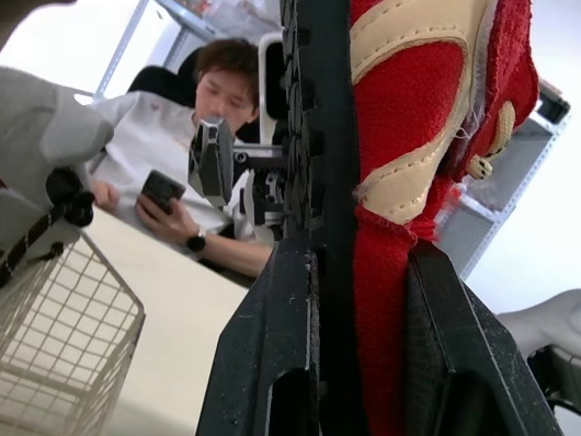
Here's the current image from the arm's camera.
* **the point at x=419, y=295 vs the point at x=164, y=202 closest:** the point at x=419, y=295
* **depth at the point at x=339, y=220:** 0.081 meters
* **measured depth of the point at x=310, y=21:** 0.091 meters
* **the point at x=160, y=139 camera range:** 1.115 meters
* **point-to-point distance the point at x=164, y=202–the point at x=339, y=220:** 0.864 meters
* **estimated depth of the point at x=249, y=297:** 0.072 meters
* **the point at x=391, y=230 depth:** 0.076 meters
